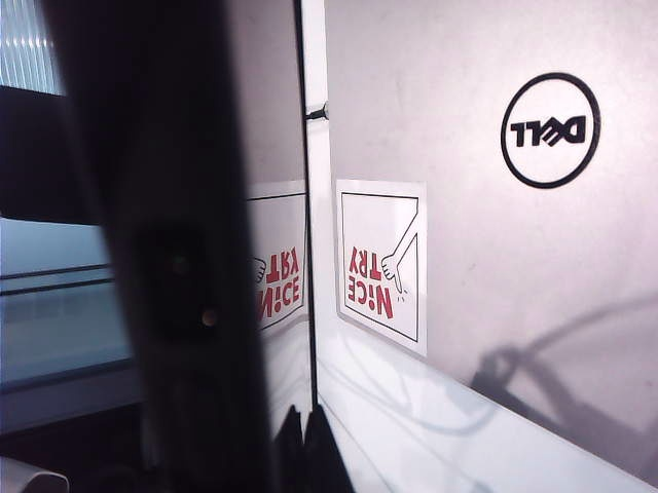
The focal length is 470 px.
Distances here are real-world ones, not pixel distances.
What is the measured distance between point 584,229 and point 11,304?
3.62 metres

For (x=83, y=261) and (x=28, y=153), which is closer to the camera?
(x=28, y=153)

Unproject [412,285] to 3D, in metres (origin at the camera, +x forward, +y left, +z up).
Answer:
(0.246, -0.041, -0.021)

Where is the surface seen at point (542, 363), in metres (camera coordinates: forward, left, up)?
(0.180, -0.080, -0.045)

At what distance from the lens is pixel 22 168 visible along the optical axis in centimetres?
120.2

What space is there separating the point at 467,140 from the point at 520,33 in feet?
0.15

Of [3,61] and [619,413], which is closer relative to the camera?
[619,413]

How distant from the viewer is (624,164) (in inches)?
5.72

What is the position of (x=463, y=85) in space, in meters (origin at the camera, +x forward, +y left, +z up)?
(0.200, -0.055, 0.068)

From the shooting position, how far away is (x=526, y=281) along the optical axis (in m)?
0.18

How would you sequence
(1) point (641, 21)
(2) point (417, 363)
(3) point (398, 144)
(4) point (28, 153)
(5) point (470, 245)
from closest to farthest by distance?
(1) point (641, 21) < (5) point (470, 245) < (3) point (398, 144) < (2) point (417, 363) < (4) point (28, 153)

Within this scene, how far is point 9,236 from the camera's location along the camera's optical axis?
290.7 cm

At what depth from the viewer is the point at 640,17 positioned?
5.35 inches

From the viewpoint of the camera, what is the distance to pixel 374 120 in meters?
0.26

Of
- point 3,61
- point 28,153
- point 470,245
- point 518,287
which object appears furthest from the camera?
point 3,61

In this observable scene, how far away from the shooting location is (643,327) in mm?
146

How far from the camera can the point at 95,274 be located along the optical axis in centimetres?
326.4

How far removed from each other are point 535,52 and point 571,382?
12.0 centimetres

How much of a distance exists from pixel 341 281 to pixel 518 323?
0.14m

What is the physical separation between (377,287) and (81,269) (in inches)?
134.66

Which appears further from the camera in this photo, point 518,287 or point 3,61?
point 3,61

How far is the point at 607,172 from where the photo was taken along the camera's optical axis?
0.15m
